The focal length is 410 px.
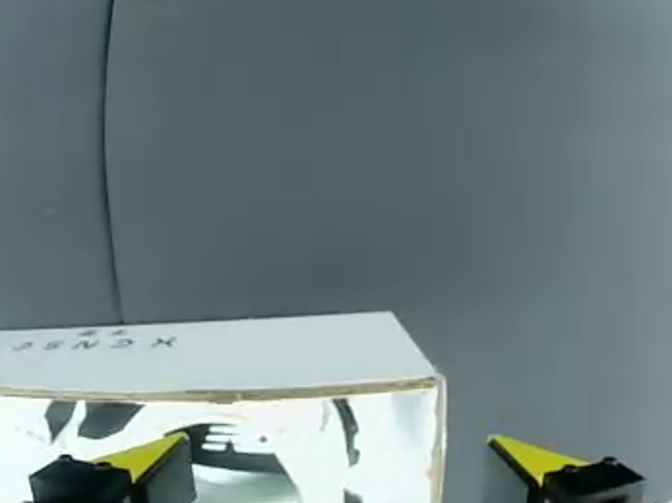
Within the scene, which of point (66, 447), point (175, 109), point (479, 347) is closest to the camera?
point (66, 447)

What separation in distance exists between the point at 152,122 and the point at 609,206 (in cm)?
32.7

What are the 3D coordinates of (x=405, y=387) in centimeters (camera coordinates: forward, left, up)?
(15.9, -2.9, -5.5)

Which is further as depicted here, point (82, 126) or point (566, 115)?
point (566, 115)

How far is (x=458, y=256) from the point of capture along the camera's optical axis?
257 mm

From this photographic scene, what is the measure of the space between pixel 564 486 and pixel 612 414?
12.48 inches

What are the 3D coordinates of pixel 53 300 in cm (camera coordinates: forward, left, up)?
(24.1, 20.3, -3.0)

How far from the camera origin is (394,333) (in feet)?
0.715

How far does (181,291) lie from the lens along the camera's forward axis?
0.247 metres

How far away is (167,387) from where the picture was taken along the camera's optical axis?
15.7 cm

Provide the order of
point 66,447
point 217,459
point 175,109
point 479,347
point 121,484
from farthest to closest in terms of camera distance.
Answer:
point 479,347 > point 175,109 > point 217,459 > point 66,447 > point 121,484

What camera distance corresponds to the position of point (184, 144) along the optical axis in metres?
0.237

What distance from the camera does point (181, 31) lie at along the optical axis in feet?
0.747

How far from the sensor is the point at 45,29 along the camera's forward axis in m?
0.216

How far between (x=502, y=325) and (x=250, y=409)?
18.7 cm

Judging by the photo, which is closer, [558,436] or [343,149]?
[343,149]

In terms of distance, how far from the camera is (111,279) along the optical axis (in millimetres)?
244

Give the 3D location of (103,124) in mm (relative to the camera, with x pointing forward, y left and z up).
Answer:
(232, 153, 88)

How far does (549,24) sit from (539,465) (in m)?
0.298

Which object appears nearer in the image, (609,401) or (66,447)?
(66,447)

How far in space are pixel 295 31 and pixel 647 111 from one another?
0.285 metres

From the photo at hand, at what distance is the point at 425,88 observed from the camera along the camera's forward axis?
0.798 feet

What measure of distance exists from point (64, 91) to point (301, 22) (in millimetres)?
169
